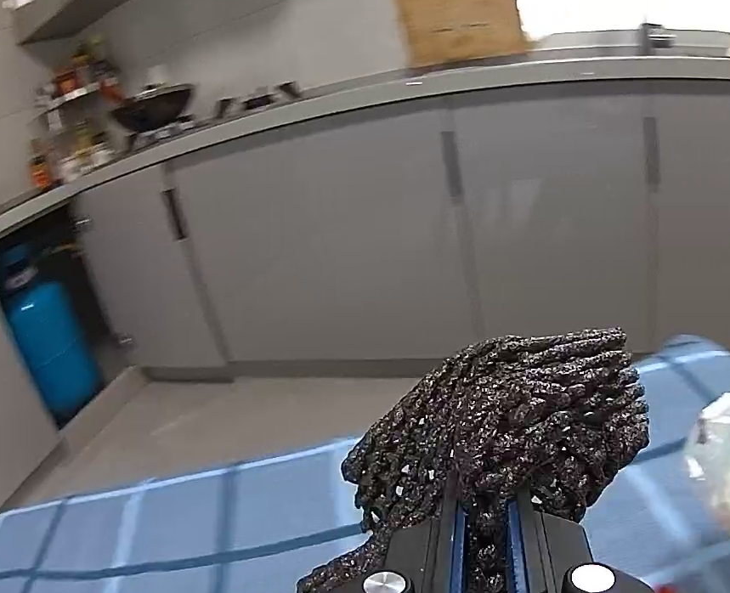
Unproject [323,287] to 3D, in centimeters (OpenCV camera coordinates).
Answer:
(-11.0, -2.4, 137.6)

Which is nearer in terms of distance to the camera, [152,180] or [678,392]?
[678,392]

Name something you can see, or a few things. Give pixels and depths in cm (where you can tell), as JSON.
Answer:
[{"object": "black foam net", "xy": [508, 422]}, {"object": "blue checked tablecloth", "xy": [143, 558], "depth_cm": 36.6}]

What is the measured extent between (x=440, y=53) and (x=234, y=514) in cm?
136.9

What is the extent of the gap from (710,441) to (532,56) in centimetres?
142.2

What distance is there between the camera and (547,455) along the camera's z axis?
0.11m

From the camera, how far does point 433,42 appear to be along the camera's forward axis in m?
1.39

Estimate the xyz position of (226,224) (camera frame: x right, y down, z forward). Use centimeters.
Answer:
(-38.3, -19.8, 140.2)

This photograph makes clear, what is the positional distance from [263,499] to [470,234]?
2.930 ft

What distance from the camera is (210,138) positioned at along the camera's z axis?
129.9 centimetres

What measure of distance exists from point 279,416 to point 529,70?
107.2 centimetres

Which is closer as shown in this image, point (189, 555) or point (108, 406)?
point (189, 555)

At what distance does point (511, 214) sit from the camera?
1.12 m

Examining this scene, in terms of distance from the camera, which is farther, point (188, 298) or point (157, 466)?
point (188, 298)

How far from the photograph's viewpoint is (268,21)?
5.517 ft

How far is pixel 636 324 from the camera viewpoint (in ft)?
3.66

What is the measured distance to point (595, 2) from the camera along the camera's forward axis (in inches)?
51.82

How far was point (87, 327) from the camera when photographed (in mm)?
1731
